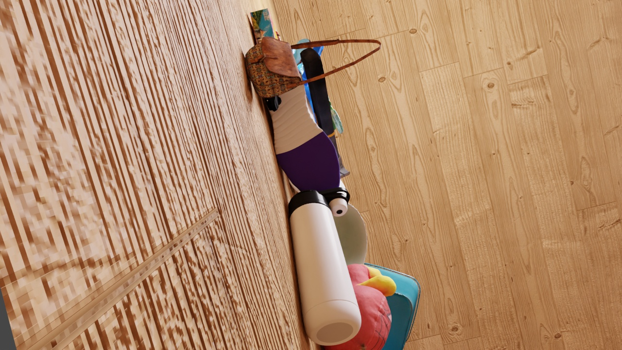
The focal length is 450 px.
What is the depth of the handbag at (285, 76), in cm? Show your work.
Edges: (254, 89), (379, 41)
Actual span parallel to the image plane ≈ 18.8 cm
Span in the image = √((379 − 254)² + (89 − 41)²) = 134 px
Depth = focal length × actual span ÷ span in the image = 450 × 18.8 ÷ 134 = 63.1 cm
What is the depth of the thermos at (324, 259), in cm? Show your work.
Edges: (306, 191), (337, 344)
Actual span parallel to the image plane ≈ 21.3 cm
Span in the image = √((337 − 306)² + (344 − 191)²) = 156 px
Depth = focal length × actual span ÷ span in the image = 450 × 21.3 ÷ 156 = 61.4 cm
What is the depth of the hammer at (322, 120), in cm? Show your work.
Edges: (309, 48), (341, 176)
Actual span parallel to the image plane ≈ 24.7 cm
Span in the image = √((341 − 309)² + (176 − 48)²) = 132 px
Depth = focal length × actual span ÷ span in the image = 450 × 24.7 ÷ 132 = 84.2 cm
